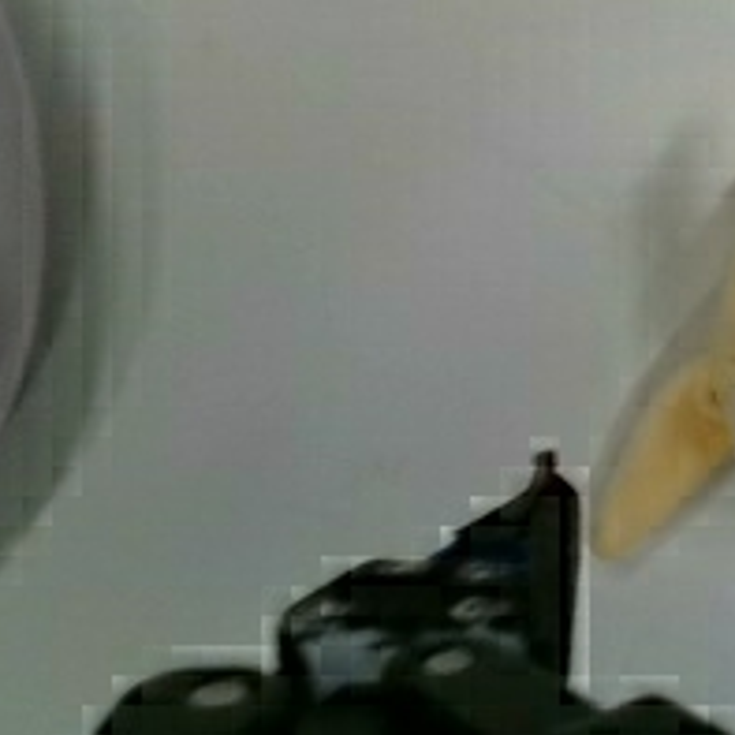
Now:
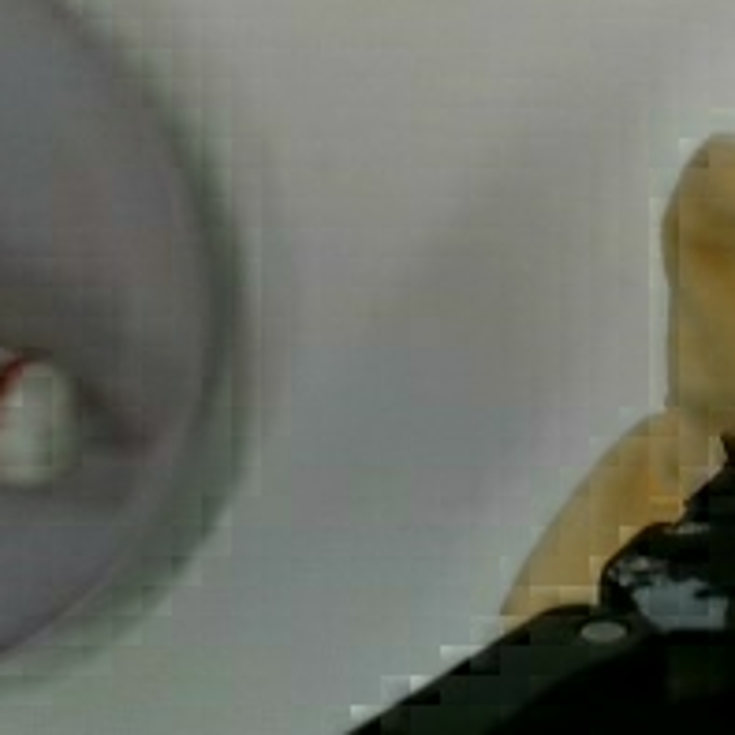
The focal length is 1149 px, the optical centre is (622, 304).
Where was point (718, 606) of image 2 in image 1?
on the gripper
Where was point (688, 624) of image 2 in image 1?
on the gripper
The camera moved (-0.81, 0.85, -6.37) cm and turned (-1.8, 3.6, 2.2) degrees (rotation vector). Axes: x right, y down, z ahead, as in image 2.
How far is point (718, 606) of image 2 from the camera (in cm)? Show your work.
Match in image 1: it moves with the camera, so can't triangulate
Depth by eye ≈ 11.5 cm
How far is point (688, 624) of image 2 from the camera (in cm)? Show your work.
Match in image 1: it moves with the camera, so can't triangulate
Depth by eye ≈ 11.0 cm
